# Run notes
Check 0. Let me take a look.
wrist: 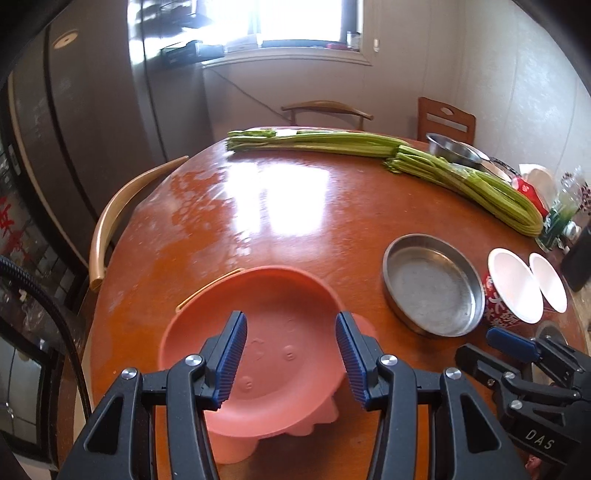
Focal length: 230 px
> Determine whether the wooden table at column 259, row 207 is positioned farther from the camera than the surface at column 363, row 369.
yes
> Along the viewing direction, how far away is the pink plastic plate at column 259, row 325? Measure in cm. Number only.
19.3
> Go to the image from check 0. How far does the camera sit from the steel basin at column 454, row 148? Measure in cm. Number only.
45.4
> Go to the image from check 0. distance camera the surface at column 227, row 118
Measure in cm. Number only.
107.6
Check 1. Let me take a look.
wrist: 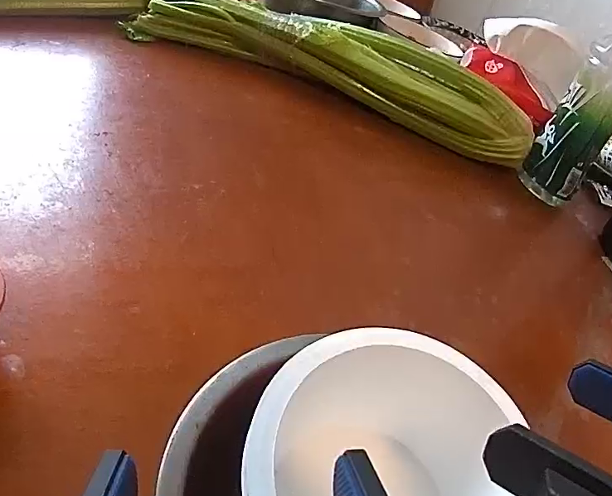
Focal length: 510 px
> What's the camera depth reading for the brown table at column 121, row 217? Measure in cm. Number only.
26.5
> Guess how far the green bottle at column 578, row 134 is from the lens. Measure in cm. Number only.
43.5
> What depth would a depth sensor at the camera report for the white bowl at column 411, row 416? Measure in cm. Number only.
18.0
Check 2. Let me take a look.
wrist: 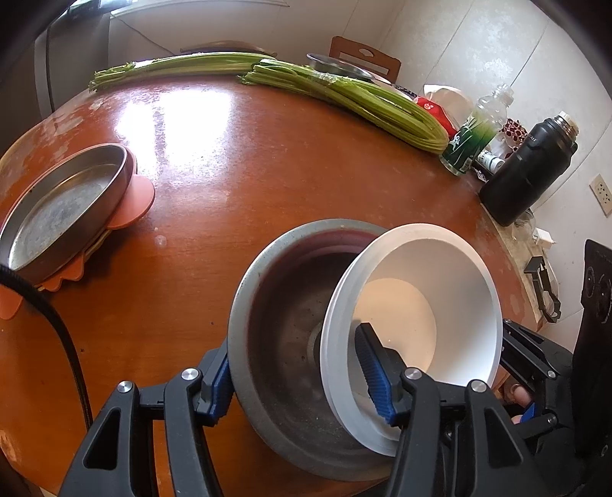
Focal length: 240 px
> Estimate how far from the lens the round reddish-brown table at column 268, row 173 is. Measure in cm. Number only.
20.9
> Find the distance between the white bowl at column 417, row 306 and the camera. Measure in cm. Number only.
13.6
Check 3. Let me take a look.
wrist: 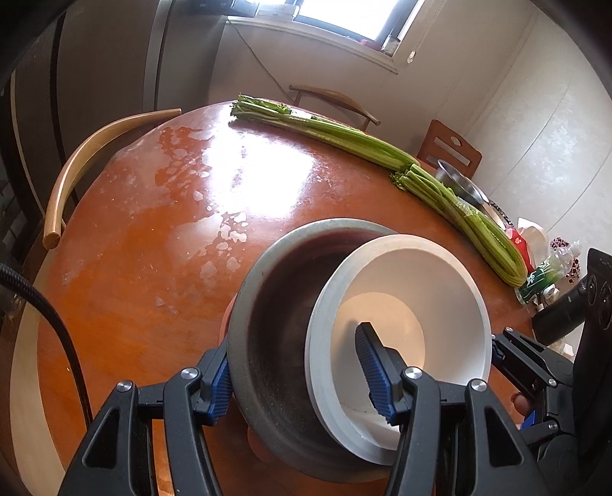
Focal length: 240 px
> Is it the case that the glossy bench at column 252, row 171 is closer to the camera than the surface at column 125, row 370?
no
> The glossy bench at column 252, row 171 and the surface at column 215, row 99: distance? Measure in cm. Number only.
108.2
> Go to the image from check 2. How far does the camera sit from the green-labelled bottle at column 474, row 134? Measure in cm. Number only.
29.0
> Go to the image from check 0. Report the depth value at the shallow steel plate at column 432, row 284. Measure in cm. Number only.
22.9
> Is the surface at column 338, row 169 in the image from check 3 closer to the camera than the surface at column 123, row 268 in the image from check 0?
no
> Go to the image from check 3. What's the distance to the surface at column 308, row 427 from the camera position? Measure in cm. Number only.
9.1
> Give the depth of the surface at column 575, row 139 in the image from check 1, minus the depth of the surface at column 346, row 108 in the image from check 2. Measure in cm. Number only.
8.5
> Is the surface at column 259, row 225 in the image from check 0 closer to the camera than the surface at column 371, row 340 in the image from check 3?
no
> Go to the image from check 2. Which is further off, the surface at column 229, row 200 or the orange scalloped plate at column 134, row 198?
surface at column 229, row 200
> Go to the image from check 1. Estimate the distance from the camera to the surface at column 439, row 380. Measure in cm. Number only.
17.7
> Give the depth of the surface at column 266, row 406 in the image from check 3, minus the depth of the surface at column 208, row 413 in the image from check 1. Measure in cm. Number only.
-6.7
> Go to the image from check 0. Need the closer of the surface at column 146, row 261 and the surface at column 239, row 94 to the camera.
surface at column 146, row 261
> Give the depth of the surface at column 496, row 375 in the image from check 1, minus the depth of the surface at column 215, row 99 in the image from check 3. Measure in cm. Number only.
-67.1
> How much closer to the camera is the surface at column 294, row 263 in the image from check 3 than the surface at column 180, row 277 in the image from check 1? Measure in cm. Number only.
13.2
